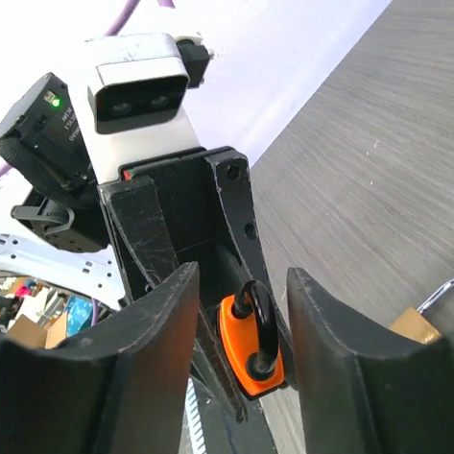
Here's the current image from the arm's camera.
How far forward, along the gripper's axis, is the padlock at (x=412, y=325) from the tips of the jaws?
7.3 cm
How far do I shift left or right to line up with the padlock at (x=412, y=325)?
Right: 15.4 cm
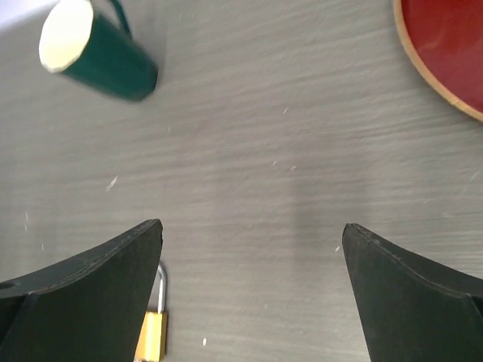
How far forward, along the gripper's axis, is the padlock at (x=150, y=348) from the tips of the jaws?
0.8 cm
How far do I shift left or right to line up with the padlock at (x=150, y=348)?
Left: 11.2 cm
